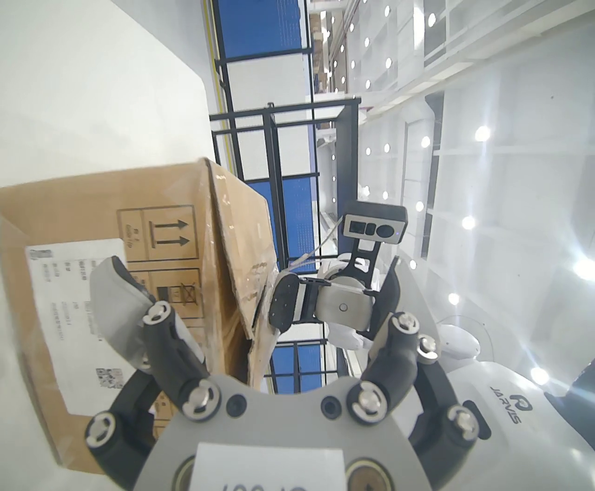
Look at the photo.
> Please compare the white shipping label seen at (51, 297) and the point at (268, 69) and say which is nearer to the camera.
white shipping label seen at (51, 297)
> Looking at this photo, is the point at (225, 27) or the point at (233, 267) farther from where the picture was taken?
point at (225, 27)
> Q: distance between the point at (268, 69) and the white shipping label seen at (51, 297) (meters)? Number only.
3.23
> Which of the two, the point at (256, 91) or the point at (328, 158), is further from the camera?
point at (328, 158)
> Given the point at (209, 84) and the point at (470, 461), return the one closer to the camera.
point at (470, 461)
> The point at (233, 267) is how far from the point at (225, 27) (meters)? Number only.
3.46
